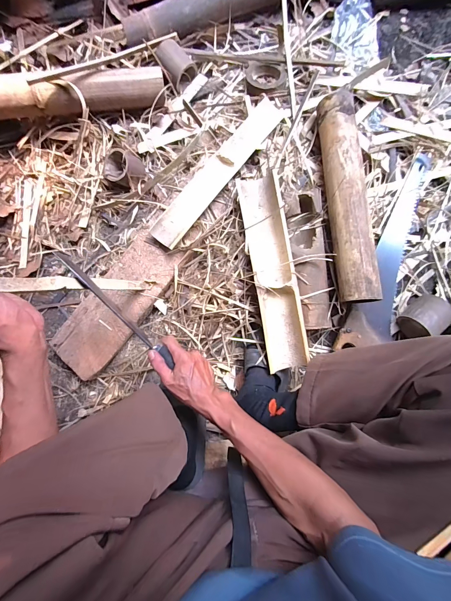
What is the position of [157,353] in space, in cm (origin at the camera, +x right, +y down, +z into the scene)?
(-11.0, 8.6, 47.1)

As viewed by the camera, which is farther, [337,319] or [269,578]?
[337,319]

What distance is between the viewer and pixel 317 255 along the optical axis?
0.60 meters

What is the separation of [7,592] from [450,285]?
82.0cm

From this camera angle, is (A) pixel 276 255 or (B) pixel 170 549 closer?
(B) pixel 170 549

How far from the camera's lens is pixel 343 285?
0.56 m

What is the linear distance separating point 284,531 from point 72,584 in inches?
11.13

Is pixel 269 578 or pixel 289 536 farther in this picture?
pixel 289 536

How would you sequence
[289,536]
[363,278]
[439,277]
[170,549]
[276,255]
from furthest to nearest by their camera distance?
1. [439,277]
2. [276,255]
3. [363,278]
4. [289,536]
5. [170,549]

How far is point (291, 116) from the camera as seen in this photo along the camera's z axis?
645 mm

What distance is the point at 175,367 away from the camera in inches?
18.58

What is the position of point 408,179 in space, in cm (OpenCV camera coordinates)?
(39.4, -26.1, 62.4)

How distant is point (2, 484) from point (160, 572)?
175 millimetres

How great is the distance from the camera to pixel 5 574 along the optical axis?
144 mm

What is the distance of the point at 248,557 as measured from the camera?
31.7cm

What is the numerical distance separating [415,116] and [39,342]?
81.1 centimetres

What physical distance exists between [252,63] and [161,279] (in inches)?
21.51

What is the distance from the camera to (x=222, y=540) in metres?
0.32

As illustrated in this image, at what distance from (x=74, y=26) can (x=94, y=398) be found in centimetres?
90.9

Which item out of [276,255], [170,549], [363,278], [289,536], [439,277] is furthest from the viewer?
[439,277]

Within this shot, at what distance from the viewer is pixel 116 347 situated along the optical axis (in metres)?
0.64

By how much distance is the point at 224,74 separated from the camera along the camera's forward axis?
691 millimetres

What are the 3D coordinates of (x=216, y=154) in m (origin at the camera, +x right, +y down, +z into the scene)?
(-0.020, -0.308, 0.613)
